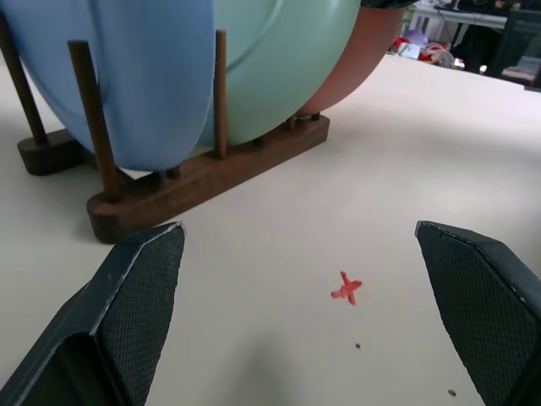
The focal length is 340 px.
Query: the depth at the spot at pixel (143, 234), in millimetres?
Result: 84
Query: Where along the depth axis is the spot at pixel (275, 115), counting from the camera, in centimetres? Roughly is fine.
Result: 21
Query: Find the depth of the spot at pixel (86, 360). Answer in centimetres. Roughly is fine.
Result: 6
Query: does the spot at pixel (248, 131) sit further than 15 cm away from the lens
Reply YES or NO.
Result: YES
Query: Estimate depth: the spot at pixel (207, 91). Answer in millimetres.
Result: 144
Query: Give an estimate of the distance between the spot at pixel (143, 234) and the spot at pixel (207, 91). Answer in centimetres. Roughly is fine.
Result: 8
